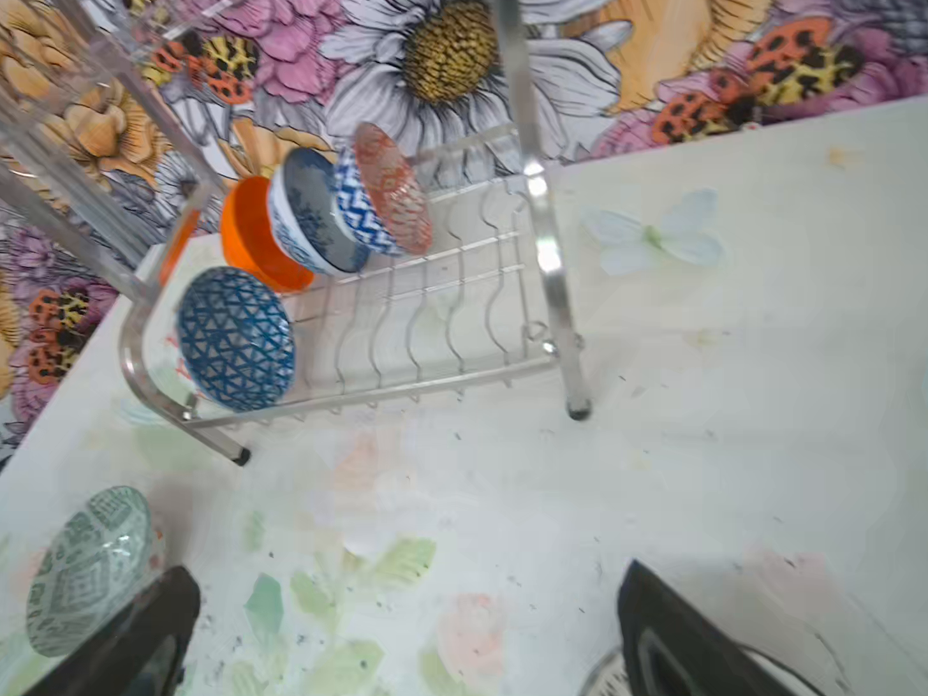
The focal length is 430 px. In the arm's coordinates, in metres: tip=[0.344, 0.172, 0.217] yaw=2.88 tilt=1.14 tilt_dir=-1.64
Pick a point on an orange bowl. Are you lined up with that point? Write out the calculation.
Orange bowl: pixel (248, 238)
Where the gripper would land if lowered vertically: (536, 647)
Gap right in the image ≈ -0.185 m
Gap up in the image ≈ 0.290 m
Image right, in the arm's axes = (cos(yaw), sin(yaw)) = (cos(2.88), sin(2.88)) = (-0.966, 0.259)
Image up, in the arm's axes = (-sin(yaw), cos(yaw)) = (-0.259, -0.966)
Move = gap right * image right + gap up * image up = -0.185 * (-0.966, 0.259) + 0.290 * (-0.259, -0.966) = (0.104, -0.328) m
New position = tip + move = (0.344, 0.172) + (0.104, -0.328) = (0.448, -0.156) m
Length of the move = sqrt(0.104^2 + (-0.328)^2) = 0.344 m
Lined up (within 0.02 m)? 0.344 >= 0.02, so no
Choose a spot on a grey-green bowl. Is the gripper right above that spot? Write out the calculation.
Grey-green bowl: pixel (88, 570)
Where the gripper would land if lowered vertically: (536, 647)
Gap right in the image ≈ -0.381 m
Gap up in the image ≈ 0.065 m
Image right, in the arm's axes = (cos(yaw), sin(yaw)) = (cos(2.88), sin(2.88)) = (-0.966, 0.259)
Image up, in the arm's axes = (-sin(yaw), cos(yaw)) = (-0.259, -0.966)
Move = gap right * image right + gap up * image up = -0.381 * (-0.966, 0.259) + 0.065 * (-0.259, -0.966) = (0.351, -0.161) m
New position = tip + move = (0.344, 0.172) + (0.351, -0.161) = (0.695, 0.011) m
Length of the move = sqrt(0.351^2 + (-0.161)^2) = 0.386 m
Lined up (within 0.02 m)? 0.386 >= 0.02, so no
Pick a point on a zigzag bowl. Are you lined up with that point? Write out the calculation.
Zigzag bowl: pixel (358, 214)
Where the gripper would land if lowered vertically: (536, 647)
Gap right in the image ≈ -0.075 m
Gap up in the image ≈ 0.271 m
Image right, in the arm's axes = (cos(yaw), sin(yaw)) = (cos(2.88), sin(2.88)) = (-0.966, 0.259)
Image up, in the arm's axes = (-sin(yaw), cos(yaw)) = (-0.259, -0.966)
Move = gap right * image right + gap up * image up = -0.075 * (-0.966, 0.259) + 0.271 * (-0.259, -0.966) = (0.002, -0.281) m
New position = tip + move = (0.344, 0.172) + (0.002, -0.281) = (0.346, -0.109) m
Length of the move = sqrt(0.002^2 + (-0.281)^2) = 0.281 m
Lined up (within 0.02 m)? 0.281 >= 0.02, so no
